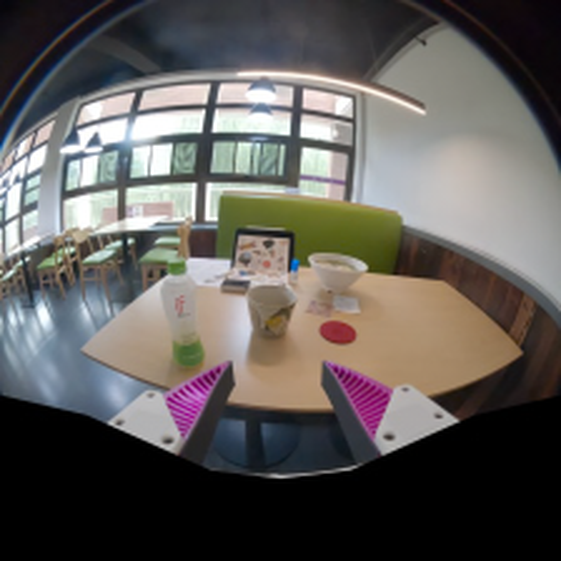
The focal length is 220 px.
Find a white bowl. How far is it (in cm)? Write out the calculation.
Location: (334, 279)
Edges: (316, 272), (364, 272)
Apparent size = 364 - 316 = 48 px
Actual size: about 15.2 cm
Depth = focal length * actual size / apparent size = 220 * 15.2 / 48 = 69.7 cm
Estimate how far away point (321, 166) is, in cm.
308.7
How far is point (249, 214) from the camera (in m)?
1.387
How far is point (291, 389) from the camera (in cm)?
32.8
